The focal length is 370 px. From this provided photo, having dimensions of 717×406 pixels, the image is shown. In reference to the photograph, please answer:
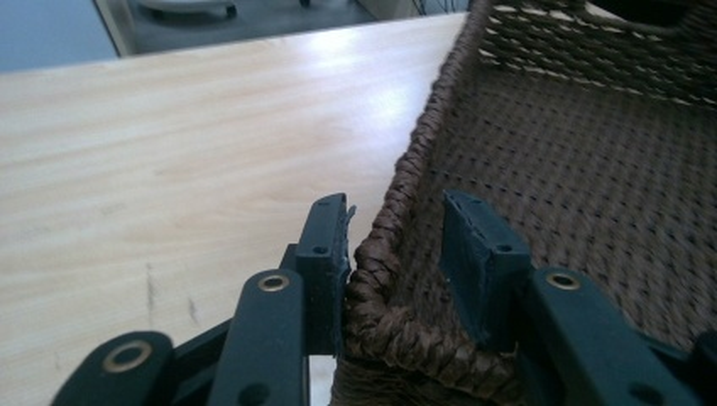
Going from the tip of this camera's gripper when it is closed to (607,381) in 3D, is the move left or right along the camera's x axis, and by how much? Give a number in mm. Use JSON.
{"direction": "right", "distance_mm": 22}

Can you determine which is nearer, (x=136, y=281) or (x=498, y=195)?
(x=136, y=281)

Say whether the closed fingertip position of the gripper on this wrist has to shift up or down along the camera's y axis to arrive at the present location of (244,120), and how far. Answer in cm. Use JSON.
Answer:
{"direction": "up", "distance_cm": 7.6}

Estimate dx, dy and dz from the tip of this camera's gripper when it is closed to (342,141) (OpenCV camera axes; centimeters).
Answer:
(-2.3, -5.7, 19.2)

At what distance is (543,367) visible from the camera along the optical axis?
0.07 meters

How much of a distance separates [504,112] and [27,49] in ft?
4.77

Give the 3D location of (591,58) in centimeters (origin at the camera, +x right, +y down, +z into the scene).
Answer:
(22.8, -14.0, 35.4)

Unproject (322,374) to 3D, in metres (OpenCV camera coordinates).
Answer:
(-0.018, 0.087, 0.184)

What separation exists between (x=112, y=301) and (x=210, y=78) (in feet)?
0.76

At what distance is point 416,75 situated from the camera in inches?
15.28

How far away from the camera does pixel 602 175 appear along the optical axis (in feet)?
0.94

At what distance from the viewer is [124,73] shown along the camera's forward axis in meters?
0.35

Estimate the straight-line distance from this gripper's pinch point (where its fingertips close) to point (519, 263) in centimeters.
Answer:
4.4

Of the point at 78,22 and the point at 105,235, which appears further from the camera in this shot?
the point at 78,22

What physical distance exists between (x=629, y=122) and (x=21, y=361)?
46.5 cm

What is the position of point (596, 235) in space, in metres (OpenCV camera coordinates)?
(0.161, 0.023, 0.245)

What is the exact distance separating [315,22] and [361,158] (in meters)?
1.69

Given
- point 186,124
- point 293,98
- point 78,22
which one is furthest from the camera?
point 78,22

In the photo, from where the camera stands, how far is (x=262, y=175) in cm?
27.2

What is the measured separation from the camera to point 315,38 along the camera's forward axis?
42.6 cm

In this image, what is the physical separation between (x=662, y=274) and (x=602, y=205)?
5.8cm

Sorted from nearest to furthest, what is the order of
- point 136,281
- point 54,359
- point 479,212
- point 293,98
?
point 479,212, point 54,359, point 136,281, point 293,98

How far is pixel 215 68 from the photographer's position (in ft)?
1.20

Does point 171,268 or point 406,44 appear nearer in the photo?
point 171,268

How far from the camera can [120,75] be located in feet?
1.14

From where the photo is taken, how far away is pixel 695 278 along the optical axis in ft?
0.74

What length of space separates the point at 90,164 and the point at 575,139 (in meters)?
0.39
